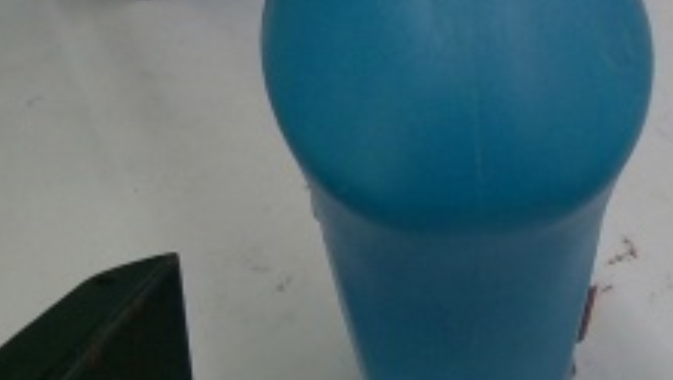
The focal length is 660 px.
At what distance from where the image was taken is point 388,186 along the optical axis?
0.08m

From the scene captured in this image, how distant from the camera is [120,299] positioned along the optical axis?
0.275ft

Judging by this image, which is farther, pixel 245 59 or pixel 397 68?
pixel 245 59

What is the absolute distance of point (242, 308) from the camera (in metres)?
0.26

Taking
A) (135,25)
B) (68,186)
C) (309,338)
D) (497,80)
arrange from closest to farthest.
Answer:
(497,80) < (309,338) < (68,186) < (135,25)

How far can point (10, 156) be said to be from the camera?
1.098 feet

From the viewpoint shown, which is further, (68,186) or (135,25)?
(135,25)

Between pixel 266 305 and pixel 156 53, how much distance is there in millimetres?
183

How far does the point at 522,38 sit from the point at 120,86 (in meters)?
0.32

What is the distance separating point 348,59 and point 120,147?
27.3 centimetres

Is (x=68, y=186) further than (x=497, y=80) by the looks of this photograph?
Yes

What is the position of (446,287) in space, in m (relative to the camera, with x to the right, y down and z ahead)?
(0.014, 0.013, 0.085)

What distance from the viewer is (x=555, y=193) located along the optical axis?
0.07 m

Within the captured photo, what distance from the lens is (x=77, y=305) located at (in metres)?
0.08

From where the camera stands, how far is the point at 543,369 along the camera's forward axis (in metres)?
0.11

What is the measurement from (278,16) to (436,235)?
3.4 centimetres

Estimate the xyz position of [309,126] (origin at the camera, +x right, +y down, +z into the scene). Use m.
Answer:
(-0.003, -0.007, 0.081)

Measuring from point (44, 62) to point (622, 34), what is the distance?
1.200ft

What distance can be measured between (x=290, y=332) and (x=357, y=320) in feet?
0.49

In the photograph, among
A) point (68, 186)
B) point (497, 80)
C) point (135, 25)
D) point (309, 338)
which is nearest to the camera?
point (497, 80)

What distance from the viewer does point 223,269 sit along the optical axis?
10.71 inches

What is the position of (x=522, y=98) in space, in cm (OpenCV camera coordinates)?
(2.1, -1.0, 7.2)

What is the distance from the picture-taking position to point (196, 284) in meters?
0.27
